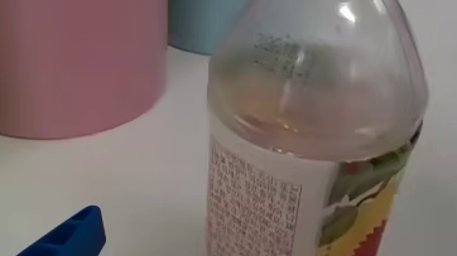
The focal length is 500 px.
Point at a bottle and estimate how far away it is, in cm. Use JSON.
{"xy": [316, 111], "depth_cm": 12.7}
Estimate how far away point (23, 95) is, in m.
0.312
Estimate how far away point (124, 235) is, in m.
0.273
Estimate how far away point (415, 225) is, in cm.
30.1
